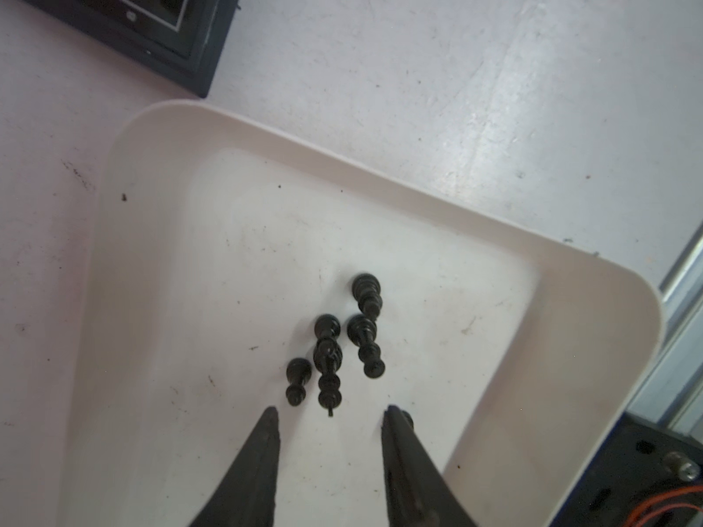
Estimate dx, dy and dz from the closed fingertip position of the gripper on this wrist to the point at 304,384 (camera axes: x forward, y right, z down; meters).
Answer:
(0.039, -0.013, 0.001)

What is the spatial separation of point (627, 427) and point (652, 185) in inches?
4.42

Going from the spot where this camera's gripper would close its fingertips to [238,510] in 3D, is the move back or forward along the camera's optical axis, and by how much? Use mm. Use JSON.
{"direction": "back", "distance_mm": 35}

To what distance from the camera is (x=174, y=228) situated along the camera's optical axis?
0.12 meters

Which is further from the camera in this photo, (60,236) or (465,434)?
(465,434)

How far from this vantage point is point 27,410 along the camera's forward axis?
13.7 centimetres

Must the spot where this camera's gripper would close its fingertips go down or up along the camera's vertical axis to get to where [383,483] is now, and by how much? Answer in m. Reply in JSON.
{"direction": "down", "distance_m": 0.062}

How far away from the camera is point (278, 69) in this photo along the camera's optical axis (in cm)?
11.2

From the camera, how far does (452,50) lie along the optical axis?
0.386 feet

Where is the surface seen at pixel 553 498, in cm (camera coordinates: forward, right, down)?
(12.6, 8.0, 8.8)

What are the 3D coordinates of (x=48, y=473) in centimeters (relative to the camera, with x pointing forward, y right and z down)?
(14.7, -16.4, 10.6)

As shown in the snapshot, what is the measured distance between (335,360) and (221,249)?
67 millimetres

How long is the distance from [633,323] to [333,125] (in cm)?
12.9

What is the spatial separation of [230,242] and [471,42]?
122 mm

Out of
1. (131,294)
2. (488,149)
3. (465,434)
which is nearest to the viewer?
(131,294)

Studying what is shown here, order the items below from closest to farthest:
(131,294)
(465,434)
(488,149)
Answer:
1. (131,294)
2. (488,149)
3. (465,434)

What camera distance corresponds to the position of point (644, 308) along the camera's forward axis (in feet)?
0.35

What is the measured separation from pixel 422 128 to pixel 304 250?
0.223ft

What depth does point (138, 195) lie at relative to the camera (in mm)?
92

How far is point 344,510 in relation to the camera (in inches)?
6.54

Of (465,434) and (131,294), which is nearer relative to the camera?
(131,294)

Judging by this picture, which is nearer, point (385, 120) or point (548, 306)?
point (385, 120)

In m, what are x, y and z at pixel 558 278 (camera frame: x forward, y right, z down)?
(0.137, 0.090, 0.006)

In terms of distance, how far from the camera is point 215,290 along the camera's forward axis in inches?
5.06

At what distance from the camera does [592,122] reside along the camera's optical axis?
0.427 feet

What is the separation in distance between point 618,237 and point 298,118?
151mm

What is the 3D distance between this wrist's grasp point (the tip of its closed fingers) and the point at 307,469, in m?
0.08
